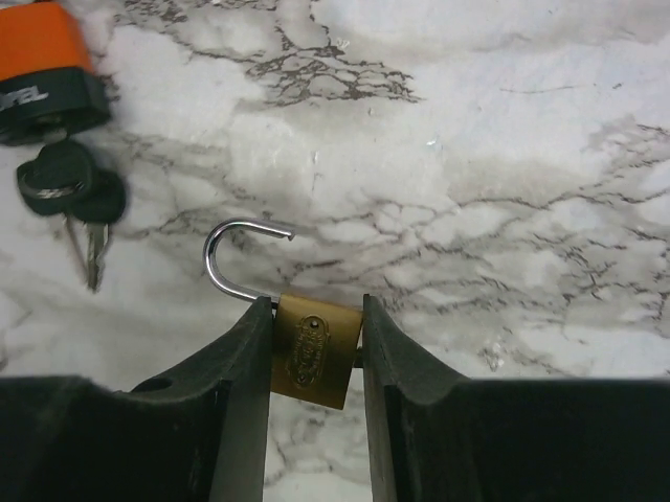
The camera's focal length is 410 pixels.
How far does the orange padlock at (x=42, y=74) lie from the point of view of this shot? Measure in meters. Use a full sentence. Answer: The orange padlock at (x=42, y=74) has a depth from the camera of 0.146 meters.
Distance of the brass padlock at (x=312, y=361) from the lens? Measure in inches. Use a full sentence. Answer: The distance between the lens and the brass padlock at (x=312, y=361) is 5.6 inches.
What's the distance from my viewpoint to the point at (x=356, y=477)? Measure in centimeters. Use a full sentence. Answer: Seen from the camera, the point at (x=356, y=477) lies at a depth of 19.2 centimeters.
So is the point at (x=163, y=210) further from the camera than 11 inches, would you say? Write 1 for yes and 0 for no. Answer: 0
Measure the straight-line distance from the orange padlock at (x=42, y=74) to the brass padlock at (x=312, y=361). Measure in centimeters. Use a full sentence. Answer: The real-world distance between the orange padlock at (x=42, y=74) and the brass padlock at (x=312, y=361) is approximately 14.1 centimeters.
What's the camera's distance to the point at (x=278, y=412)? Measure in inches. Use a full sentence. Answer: From where the picture was taken, the point at (x=278, y=412) is about 7.4 inches away.
